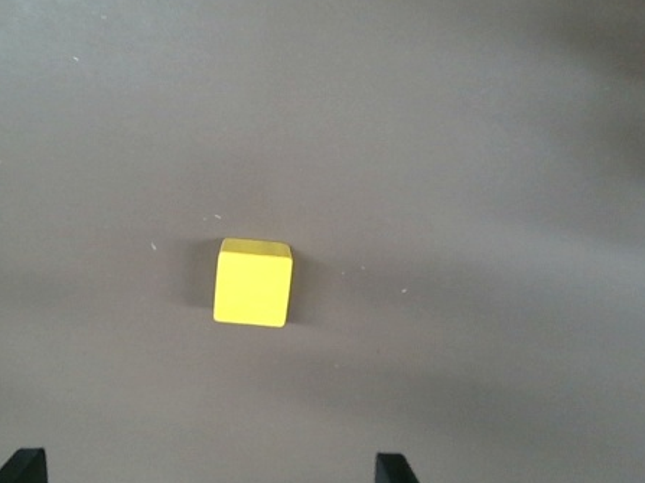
Prompt: teleop here, will the block at pixel 253,283 fit between the pads at 30mm open? Return a boolean.
Response: False

